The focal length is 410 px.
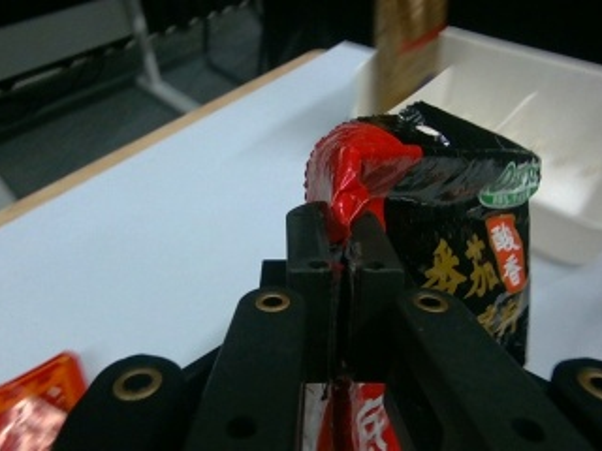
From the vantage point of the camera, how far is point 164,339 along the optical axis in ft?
0.905

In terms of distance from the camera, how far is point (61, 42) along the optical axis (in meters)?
1.483

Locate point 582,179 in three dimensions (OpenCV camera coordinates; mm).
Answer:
(257, -42, 379)

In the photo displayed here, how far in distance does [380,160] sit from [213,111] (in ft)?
1.348

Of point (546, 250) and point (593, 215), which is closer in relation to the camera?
point (546, 250)

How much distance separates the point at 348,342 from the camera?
0.266ft

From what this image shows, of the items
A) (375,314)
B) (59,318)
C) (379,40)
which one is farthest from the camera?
(379,40)

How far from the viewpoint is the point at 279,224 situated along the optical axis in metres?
0.351

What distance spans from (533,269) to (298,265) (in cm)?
29.5

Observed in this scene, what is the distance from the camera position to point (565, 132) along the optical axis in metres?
0.376

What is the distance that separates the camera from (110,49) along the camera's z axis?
2.073m

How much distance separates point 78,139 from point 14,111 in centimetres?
40.7

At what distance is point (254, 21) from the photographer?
7.766ft

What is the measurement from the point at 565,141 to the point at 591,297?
0.515 feet

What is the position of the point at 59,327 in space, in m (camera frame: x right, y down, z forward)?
(-0.171, 0.072, 0.282)

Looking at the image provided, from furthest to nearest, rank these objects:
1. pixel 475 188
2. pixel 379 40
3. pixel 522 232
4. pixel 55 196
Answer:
1. pixel 55 196
2. pixel 379 40
3. pixel 522 232
4. pixel 475 188

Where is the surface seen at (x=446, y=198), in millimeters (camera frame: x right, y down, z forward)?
(51, -10, 146)

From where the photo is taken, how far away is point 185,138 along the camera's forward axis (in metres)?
0.441

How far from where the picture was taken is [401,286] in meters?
0.077

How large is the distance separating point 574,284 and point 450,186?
231mm

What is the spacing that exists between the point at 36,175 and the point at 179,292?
139.2cm

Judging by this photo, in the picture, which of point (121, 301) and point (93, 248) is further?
point (93, 248)

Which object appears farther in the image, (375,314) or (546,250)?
(546,250)
